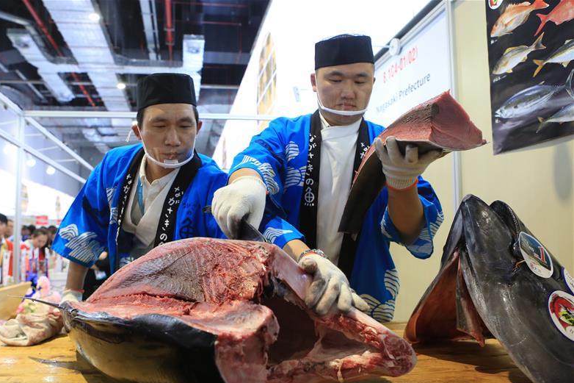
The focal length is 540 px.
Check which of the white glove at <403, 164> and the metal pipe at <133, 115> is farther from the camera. The metal pipe.
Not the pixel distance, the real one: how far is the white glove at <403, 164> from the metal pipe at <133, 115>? About 3.34m.
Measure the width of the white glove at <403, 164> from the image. About 0.12m.
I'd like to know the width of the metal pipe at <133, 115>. About 0.04m.
